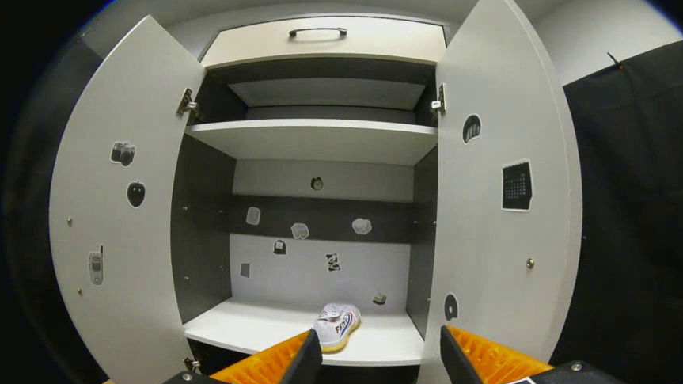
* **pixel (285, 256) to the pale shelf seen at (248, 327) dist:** 9.7 in
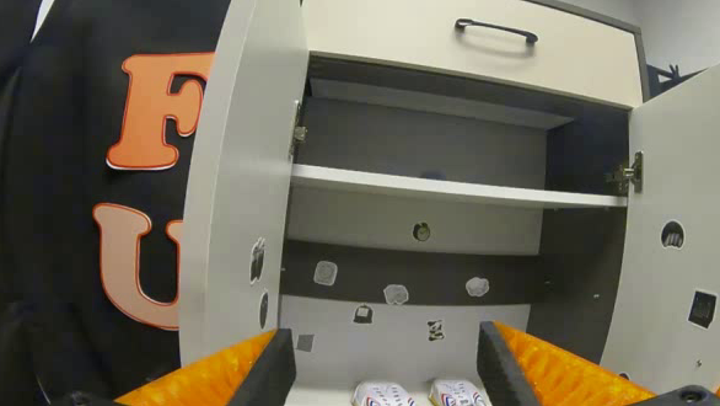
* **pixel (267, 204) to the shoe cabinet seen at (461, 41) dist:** 12.1 in
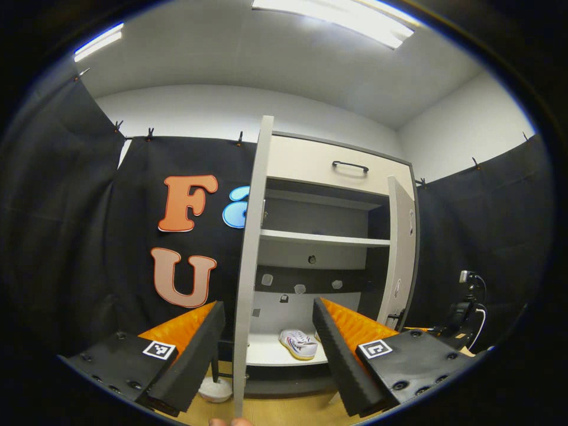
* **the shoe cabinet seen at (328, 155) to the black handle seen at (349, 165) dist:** 2.7 in
